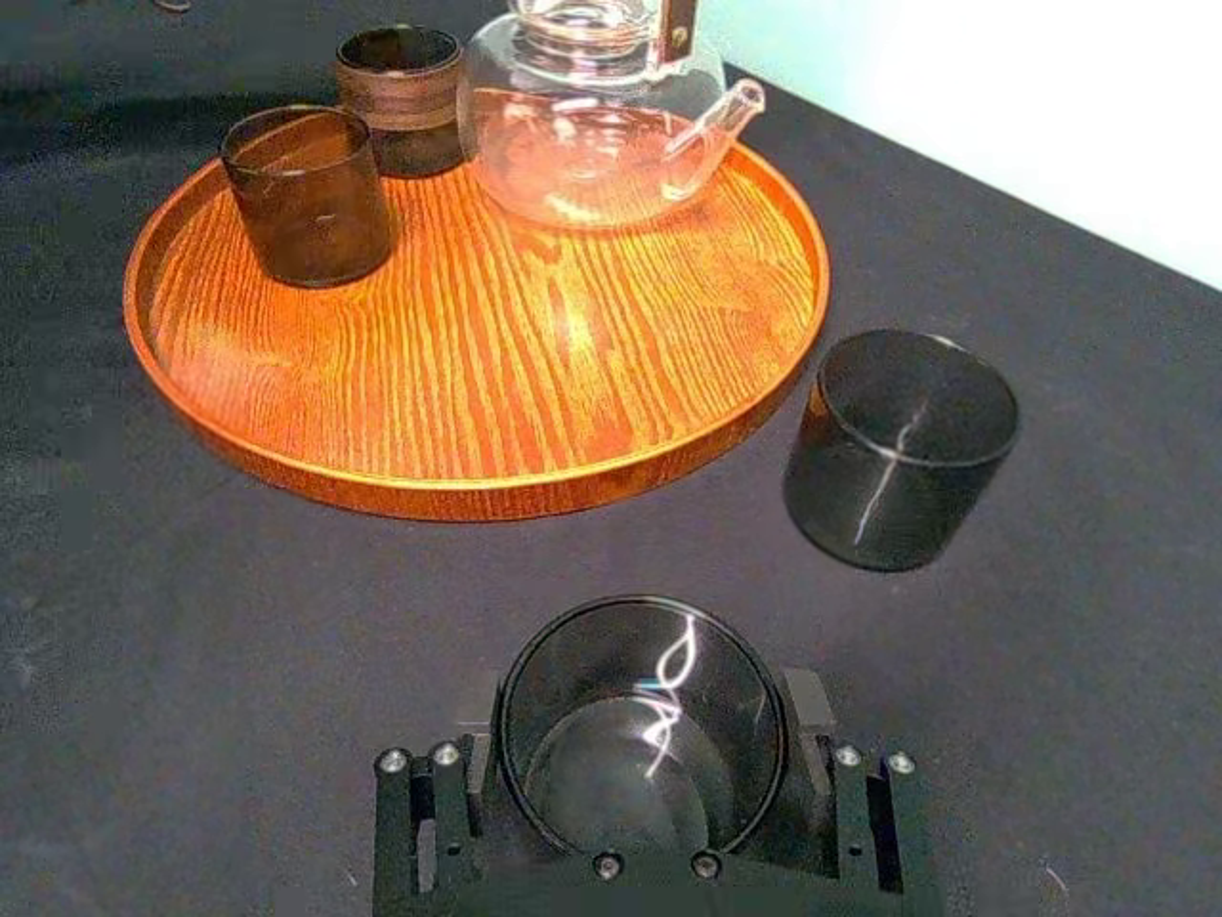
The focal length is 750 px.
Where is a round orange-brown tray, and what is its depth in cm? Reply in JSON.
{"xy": [497, 342], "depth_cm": 33.7}
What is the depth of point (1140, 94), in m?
0.379
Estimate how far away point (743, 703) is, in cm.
18.6
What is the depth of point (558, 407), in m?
0.310
